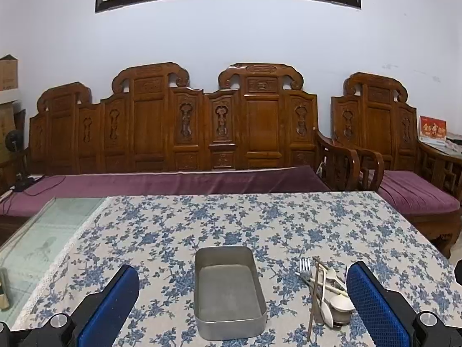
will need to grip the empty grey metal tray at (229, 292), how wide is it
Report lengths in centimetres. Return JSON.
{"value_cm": 13.8}
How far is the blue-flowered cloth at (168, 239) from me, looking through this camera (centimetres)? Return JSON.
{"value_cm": 66.8}
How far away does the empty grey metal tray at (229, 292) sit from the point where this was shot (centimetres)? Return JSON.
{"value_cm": 49.9}
